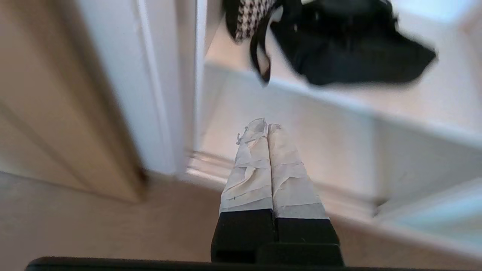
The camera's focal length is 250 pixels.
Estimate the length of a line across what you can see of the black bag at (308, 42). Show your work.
True span ≈ 37.1 cm
Edge pixels: (250, 42), (417, 42)
Span in pixels = 417 - 250 = 167 px
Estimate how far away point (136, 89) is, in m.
0.470
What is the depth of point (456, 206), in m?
0.671
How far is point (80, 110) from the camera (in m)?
0.373
